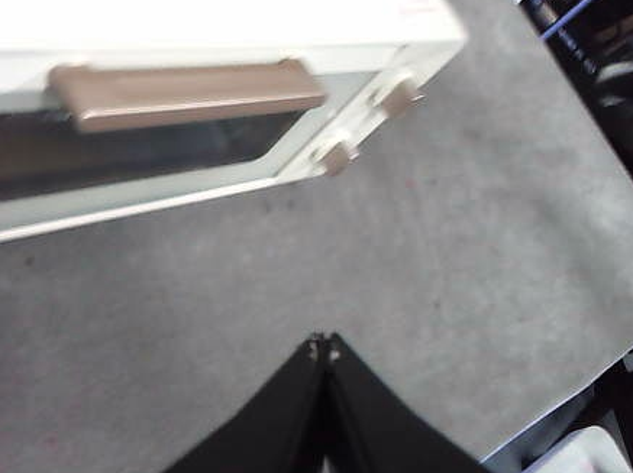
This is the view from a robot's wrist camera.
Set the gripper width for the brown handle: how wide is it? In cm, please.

2.5 cm

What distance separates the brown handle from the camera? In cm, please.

25.3 cm

